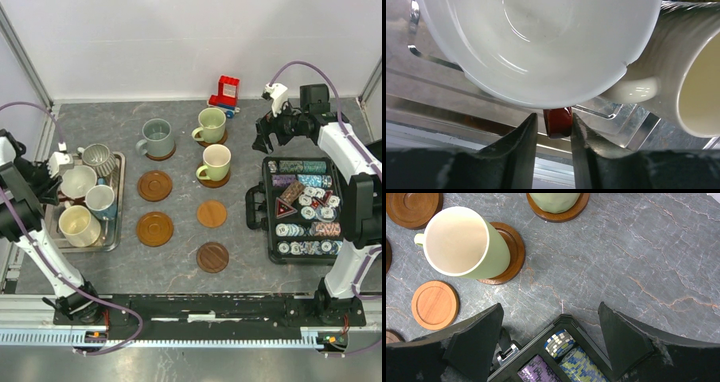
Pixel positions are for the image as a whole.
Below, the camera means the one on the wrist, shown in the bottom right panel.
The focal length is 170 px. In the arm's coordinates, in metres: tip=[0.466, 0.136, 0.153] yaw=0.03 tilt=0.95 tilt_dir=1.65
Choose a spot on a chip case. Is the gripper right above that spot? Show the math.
Chip case: pixel (558, 350)
Where the gripper would land: (556, 303)
Gap right in the image ≈ 0.005 m
Gap up in the image ≈ -0.060 m
Image right, in the arm's axes = (cos(yaw), sin(yaw)) = (cos(0.03), sin(0.03)) = (1.000, 0.030)
Image up, in the arm's axes = (-sin(yaw), cos(yaw)) = (-0.030, 1.000)
Move = gap right × image right + gap up × image up = 0.005 × (1.000, 0.030) + (-0.060) × (-0.030, 1.000) = (0.007, -0.060) m
Goal = tip + move = (0.466, 0.136) + (0.007, -0.060) = (0.473, 0.076) m
Length of the move = √(0.007² + (-0.060)²) = 0.060 m
Lined up (within 0.02 m)? 0.060 ≥ 0.02, so no
